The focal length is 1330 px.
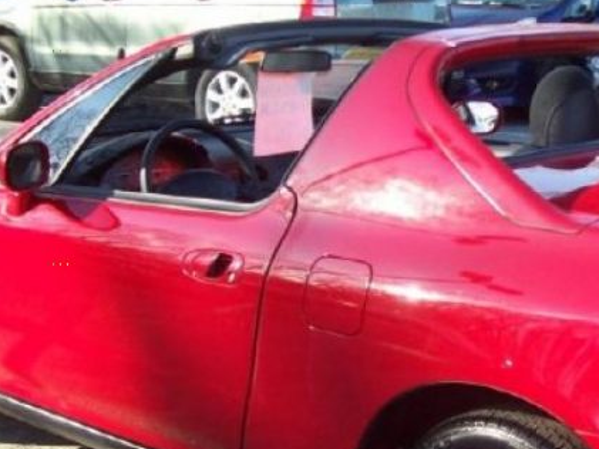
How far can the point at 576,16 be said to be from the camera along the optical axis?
13145 mm

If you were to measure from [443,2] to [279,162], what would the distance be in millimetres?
7948

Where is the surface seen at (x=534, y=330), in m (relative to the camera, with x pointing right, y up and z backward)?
(0.51, -0.23, -2.83)

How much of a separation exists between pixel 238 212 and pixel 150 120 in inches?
60.7

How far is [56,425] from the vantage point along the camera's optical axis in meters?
4.17

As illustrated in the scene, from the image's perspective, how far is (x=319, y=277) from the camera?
10.7 ft

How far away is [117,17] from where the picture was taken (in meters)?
12.5

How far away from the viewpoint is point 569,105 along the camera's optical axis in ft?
12.7

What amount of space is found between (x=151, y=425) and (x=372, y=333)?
0.96m

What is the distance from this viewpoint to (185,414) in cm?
370

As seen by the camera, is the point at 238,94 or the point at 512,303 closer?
the point at 512,303

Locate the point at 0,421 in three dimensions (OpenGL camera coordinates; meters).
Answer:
(-1.10, -0.73, -5.05)

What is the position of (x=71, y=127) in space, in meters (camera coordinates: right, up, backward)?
(-0.72, 0.31, -4.36)

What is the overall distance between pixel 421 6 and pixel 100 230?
828 centimetres

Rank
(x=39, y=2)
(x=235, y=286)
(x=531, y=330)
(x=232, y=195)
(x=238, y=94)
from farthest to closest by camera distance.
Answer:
(x=39, y=2) > (x=238, y=94) > (x=232, y=195) > (x=235, y=286) > (x=531, y=330)

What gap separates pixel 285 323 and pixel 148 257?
0.55 metres

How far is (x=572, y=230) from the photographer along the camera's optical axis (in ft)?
9.56

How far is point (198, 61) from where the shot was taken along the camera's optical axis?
13.5ft

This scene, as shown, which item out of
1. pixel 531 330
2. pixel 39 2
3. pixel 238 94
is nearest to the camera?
pixel 531 330

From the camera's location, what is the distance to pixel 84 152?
4.35m

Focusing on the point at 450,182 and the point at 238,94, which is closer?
the point at 450,182

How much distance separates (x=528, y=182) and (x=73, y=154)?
1.57 meters

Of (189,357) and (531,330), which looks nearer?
(531,330)
